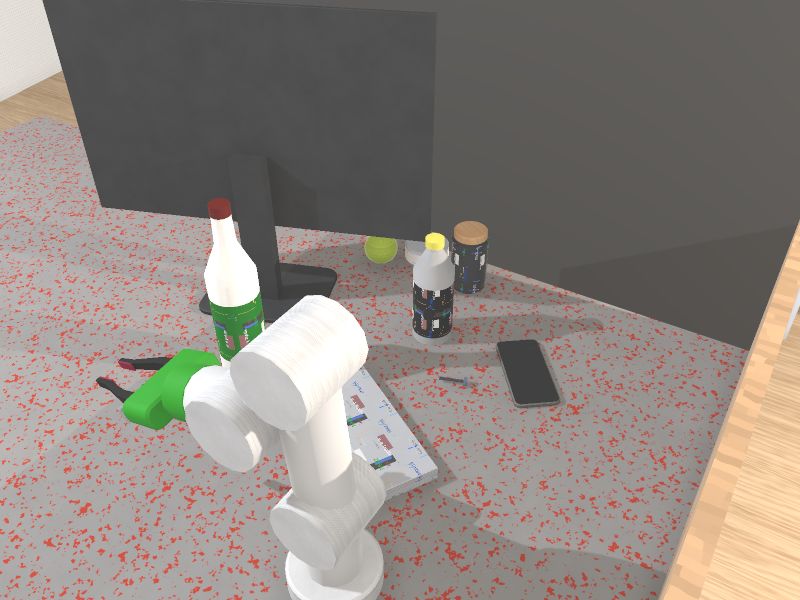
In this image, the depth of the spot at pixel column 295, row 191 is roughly 120 cm.
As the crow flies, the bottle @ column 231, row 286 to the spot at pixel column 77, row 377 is 33 cm.
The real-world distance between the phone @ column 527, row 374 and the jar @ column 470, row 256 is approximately 24 cm.
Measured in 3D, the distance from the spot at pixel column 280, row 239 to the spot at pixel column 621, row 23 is 75 cm.
